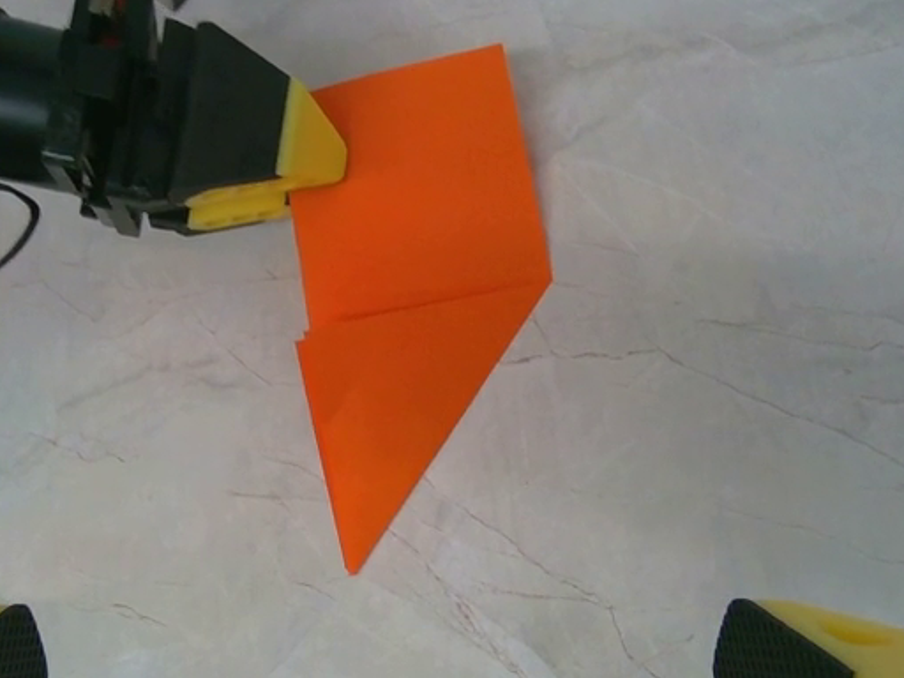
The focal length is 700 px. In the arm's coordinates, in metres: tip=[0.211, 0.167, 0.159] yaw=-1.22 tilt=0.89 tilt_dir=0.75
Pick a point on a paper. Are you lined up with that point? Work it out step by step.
Paper: at (424, 255)
Going straight down, the gripper lands at: (581, 624)
Offset right in the picture ≈ -0.043 m
Offset up in the picture ≈ 0.136 m
Picture right, in the arm's axes = (cos(yaw), sin(yaw)) = (cos(-1.22), sin(-1.22)) = (0.344, -0.939)
Picture up, in the arm's axes = (-sin(yaw), cos(yaw)) = (0.939, 0.344)
Move = offset right × picture right + offset up × picture up = -0.043 × (0.344, -0.939) + 0.136 × (0.939, 0.344) = (0.113, 0.087) m
New position = tip + move = (0.211, 0.167) + (0.113, 0.087) = (0.324, 0.254) m
Length of the move = √(0.113² + 0.087²) = 0.143 m
Lined up (within 0.02 m)? 0.143 ≥ 0.02, so no
